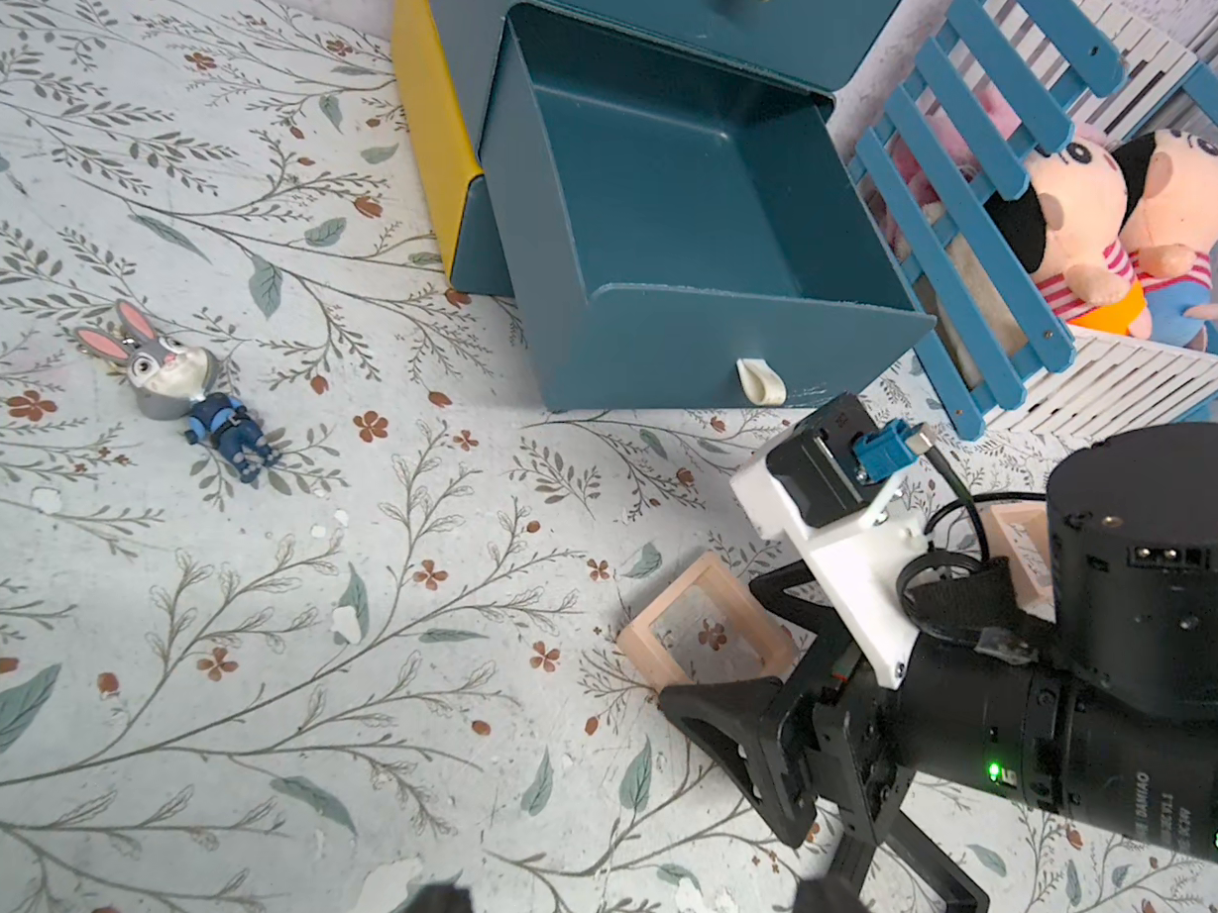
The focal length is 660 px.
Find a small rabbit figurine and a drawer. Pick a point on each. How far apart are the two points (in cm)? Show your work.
Small rabbit figurine: at (171, 368), depth: about 26.3 cm
Drawer: at (687, 233), depth: about 36.7 cm
Offset in the image plane: about 22.9 cm
Depth offset = 36.7 - 26.3 = 10.4 cm
Total distance = sqrt(offset in the image plane^2 + depth offset^2) = sqrt(22.9^2 + 10.4^2) = 25.2 cm
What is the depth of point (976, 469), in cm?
54.0
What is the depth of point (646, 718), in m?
0.309
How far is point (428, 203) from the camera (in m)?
0.385
